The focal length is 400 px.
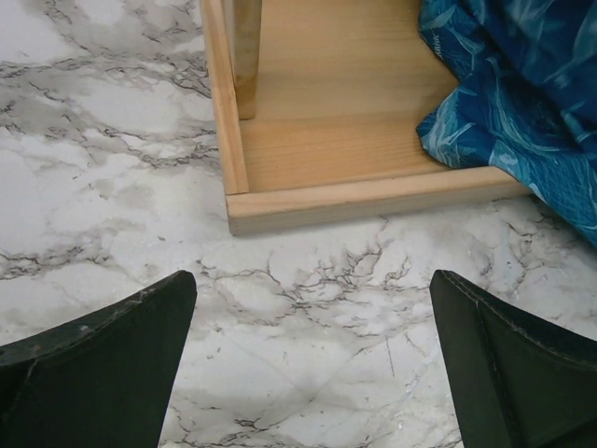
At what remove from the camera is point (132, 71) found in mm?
349

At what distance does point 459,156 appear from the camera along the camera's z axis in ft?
1.070

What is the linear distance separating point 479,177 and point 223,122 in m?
0.198

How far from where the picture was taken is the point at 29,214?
309 mm

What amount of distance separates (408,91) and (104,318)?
0.345 meters

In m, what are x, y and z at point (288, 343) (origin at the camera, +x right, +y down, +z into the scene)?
(-0.007, 0.090, 0.307)

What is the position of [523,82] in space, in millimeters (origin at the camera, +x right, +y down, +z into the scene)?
(211, -133, 359)

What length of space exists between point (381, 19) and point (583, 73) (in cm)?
19.2

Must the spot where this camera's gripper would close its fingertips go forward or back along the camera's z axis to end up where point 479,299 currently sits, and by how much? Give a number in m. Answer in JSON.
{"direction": "back", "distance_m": 0.043}

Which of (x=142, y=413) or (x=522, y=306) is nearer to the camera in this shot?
(x=142, y=413)

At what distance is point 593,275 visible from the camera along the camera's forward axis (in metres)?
0.353

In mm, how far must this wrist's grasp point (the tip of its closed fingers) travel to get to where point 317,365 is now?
179

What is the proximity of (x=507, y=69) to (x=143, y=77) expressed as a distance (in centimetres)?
32.5

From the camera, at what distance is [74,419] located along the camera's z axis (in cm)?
8.1

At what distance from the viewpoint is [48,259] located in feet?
0.993

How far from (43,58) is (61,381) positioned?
349 mm

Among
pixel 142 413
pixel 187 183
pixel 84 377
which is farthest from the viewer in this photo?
pixel 187 183

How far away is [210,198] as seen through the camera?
0.329 m

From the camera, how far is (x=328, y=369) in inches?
12.01

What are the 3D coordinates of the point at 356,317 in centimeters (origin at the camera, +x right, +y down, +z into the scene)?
(4.7, 7.5, 31.8)

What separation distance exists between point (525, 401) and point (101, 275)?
295mm

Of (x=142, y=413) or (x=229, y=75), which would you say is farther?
(x=229, y=75)

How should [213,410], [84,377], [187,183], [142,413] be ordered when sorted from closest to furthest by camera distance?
[84,377]
[142,413]
[213,410]
[187,183]

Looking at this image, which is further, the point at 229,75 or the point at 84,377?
the point at 229,75

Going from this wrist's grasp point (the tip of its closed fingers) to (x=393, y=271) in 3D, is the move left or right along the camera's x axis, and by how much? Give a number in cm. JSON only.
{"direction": "right", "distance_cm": 7.3}

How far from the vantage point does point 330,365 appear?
1.004ft

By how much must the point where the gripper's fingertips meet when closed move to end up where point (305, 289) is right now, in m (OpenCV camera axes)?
(0.000, 0.031, 0.170)
